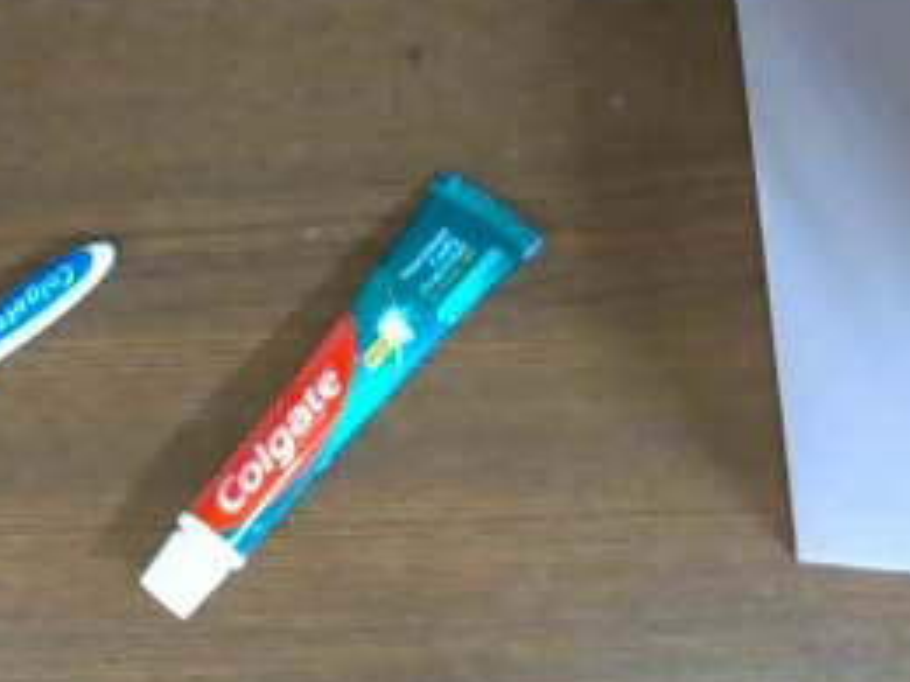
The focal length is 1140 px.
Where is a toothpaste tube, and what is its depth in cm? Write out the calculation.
Position in the image: (460, 246)
Opposite edges: (144, 581), (497, 202)
Size in the image = √((497 - 144)² + (581 - 202)²) = 518 px
True size ≈ 14.4 cm
Depth = focal length · true size / size in the image = 1140 · 14.4 / 518 = 31.7 cm
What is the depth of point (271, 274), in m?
0.323
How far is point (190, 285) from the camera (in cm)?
32.1
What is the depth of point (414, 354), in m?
0.310
